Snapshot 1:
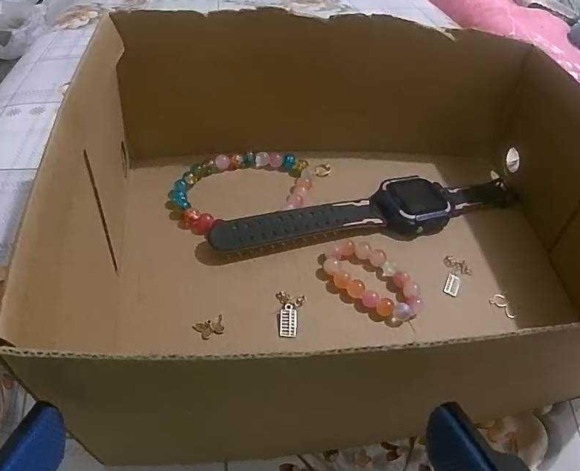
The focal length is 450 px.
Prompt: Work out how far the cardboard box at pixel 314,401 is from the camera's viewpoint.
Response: about 123 millimetres

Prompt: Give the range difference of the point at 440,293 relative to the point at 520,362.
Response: about 125 millimetres

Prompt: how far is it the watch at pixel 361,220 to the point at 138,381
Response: about 194 millimetres

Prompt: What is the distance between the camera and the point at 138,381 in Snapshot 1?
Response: about 98 millimetres

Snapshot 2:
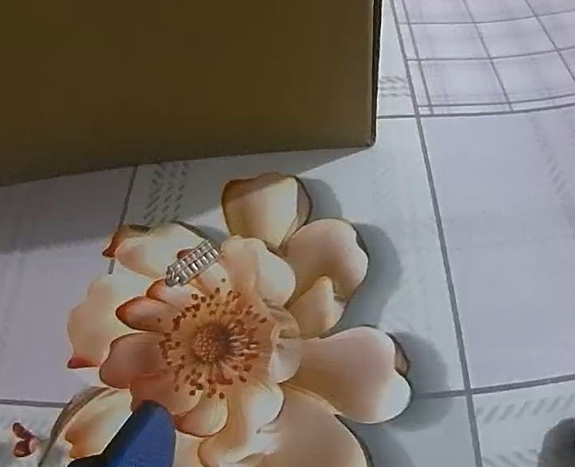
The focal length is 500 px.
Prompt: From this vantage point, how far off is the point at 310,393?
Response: about 121 millimetres

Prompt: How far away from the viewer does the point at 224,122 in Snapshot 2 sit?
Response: about 169 millimetres

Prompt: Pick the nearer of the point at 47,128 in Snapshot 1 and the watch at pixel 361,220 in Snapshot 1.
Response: the watch at pixel 361,220 in Snapshot 1

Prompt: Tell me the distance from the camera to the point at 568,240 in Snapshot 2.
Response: about 133 millimetres

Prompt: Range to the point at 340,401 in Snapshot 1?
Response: about 127 millimetres

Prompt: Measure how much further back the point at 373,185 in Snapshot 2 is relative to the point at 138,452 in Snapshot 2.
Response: about 61 millimetres

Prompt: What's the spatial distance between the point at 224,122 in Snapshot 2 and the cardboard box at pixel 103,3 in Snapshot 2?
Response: about 60 millimetres

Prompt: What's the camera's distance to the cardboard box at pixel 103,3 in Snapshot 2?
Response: about 126 millimetres

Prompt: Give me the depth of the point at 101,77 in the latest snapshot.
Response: about 149 millimetres

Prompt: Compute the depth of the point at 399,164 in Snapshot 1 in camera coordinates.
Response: about 327 millimetres

